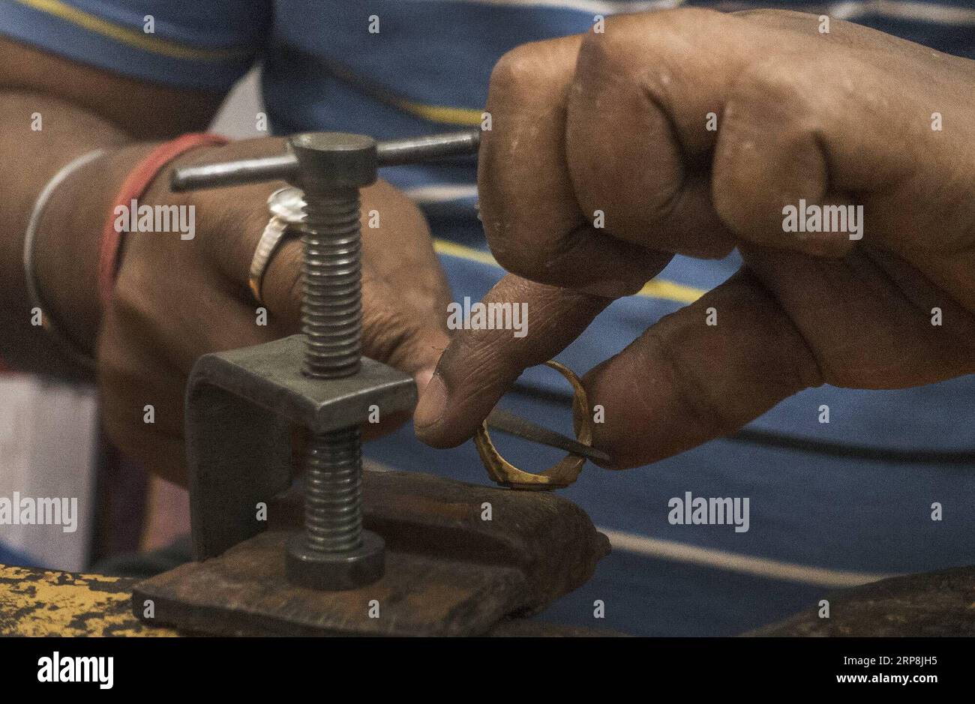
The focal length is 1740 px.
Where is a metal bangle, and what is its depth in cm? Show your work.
Position in the image: (29, 262)
Edges: (52, 177), (67, 356)
Apparent size = √((67 − 52)² + (356 − 177)²) = 180 px
Real size ≈ 4.3 cm
Depth = focal length × real size ÷ apparent size = 1740 × 4.3 ÷ 180 = 41.6 cm
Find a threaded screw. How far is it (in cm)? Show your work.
Position in the image: (334, 359)
Edges: (334, 133), (334, 585)
Apparent size = 585 − 133 = 452 px
Real size ≈ 7.1 cm
Depth = focal length × real size ÷ apparent size = 1740 × 7.1 ÷ 452 = 27.3 cm
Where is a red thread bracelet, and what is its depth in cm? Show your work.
Position in the image: (136, 193)
Edges: (98, 297), (192, 133)
Apparent size = √((192 − 98)² + (297 − 133)²) = 189 px
Real size ≈ 4.3 cm
Depth = focal length × real size ÷ apparent size = 1740 × 4.3 ÷ 189 = 39.6 cm
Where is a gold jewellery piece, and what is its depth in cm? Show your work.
Position in the image: (556, 470)
Edges: (499, 483), (588, 406)
Apparent size = √((588 − 499)² + (483 − 406)²) = 118 px
Real size ≈ 2.1 cm
Depth = focal length × real size ÷ apparent size = 1740 × 2.1 ÷ 118 = 31.0 cm
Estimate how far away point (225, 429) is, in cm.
28.9
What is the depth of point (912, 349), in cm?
31.0
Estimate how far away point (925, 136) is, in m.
0.272
